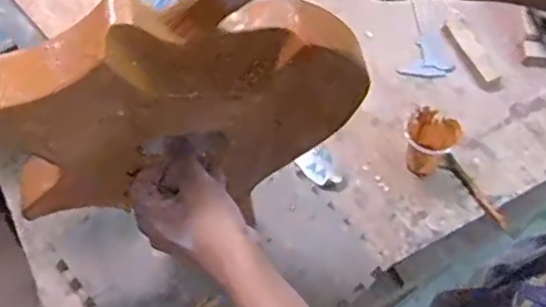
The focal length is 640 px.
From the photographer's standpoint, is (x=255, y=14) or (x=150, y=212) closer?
(x=255, y=14)

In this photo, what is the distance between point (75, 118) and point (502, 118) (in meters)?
0.62

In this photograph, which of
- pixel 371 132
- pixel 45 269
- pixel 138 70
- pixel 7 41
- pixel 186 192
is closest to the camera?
pixel 138 70

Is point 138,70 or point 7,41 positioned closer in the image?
point 138,70

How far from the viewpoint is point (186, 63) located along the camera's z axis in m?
0.45

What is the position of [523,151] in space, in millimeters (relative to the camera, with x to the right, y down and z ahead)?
(341, -3, 859)

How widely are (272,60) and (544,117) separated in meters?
0.56

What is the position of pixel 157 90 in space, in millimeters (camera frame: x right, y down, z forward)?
(-83, -45, 457)

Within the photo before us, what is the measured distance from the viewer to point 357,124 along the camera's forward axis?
2.899ft

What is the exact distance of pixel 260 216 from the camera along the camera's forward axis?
819 mm

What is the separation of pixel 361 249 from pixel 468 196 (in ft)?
0.52

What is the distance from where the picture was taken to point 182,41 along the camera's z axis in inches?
17.25

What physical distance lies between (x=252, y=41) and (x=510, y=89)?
57.2cm

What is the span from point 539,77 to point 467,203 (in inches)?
9.11

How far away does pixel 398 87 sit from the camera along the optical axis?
0.90m

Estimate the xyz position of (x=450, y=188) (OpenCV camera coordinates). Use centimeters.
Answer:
(23.3, 4.6, 83.0)

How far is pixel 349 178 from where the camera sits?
0.84 m

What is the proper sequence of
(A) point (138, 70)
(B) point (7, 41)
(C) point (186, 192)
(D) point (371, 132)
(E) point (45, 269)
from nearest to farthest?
(A) point (138, 70)
(C) point (186, 192)
(B) point (7, 41)
(E) point (45, 269)
(D) point (371, 132)

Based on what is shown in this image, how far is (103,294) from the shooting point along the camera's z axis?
0.78 metres

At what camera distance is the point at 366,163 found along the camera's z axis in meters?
0.85

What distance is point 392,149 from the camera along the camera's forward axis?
86.9 cm

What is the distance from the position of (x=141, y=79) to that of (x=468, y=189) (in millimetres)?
527

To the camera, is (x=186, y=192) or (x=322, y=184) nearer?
(x=186, y=192)
